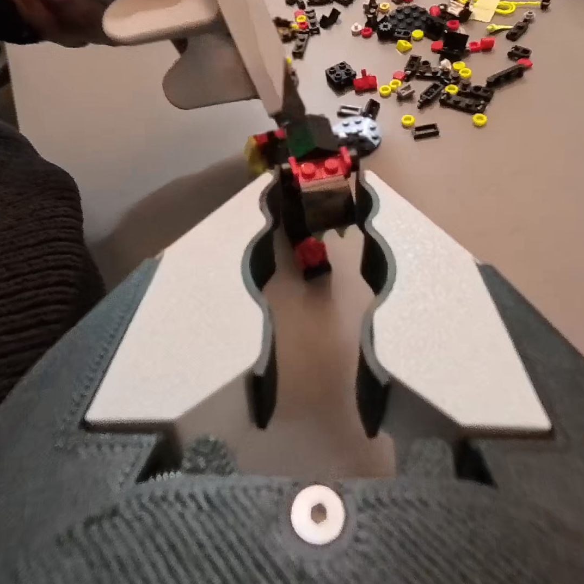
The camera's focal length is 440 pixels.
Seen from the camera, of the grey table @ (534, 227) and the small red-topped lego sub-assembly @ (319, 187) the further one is the grey table.
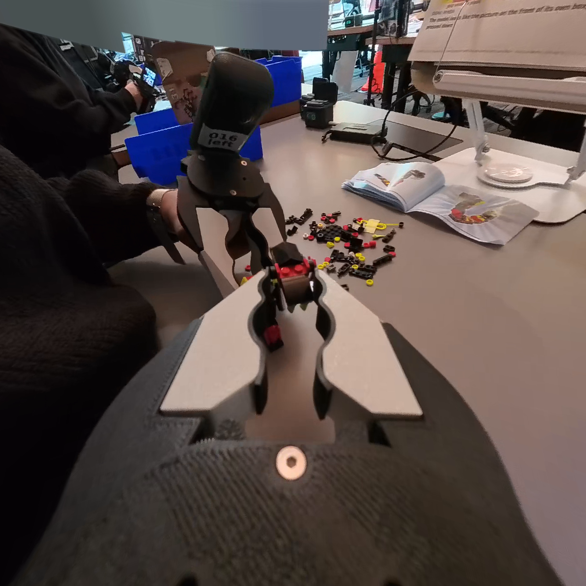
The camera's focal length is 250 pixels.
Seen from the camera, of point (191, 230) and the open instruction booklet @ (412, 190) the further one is the open instruction booklet @ (412, 190).
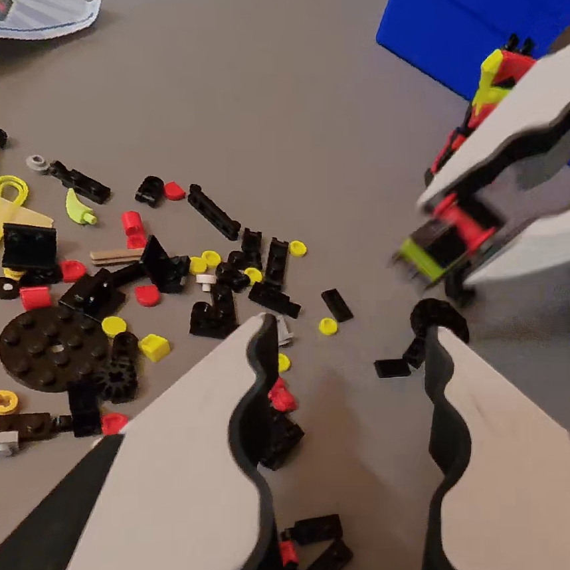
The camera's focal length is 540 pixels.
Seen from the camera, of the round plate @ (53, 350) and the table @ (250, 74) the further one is the table.
